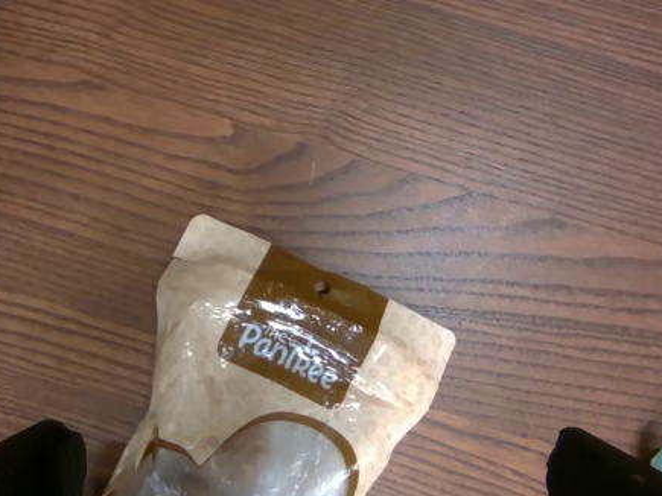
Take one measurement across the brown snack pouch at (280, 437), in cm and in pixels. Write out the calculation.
Real size ≈ 12.7 cm
Edges: (154, 386), (377, 477)
Apparent size = sqrt((377 - 154)^2 + (477 - 386)^2) = 241 px
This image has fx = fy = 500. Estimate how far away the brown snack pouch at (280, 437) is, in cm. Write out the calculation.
Distance from the camera = focal length * real size / apparent size = 500 * 12.7 / 241 = 26.3 cm
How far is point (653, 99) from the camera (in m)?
0.267
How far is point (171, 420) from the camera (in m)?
0.230
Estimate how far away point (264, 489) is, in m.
0.245
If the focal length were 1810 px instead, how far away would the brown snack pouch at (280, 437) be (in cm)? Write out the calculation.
Distance from the camera = focal length * real size / apparent size = 1810 * 12.7 / 241 = 95.4 cm
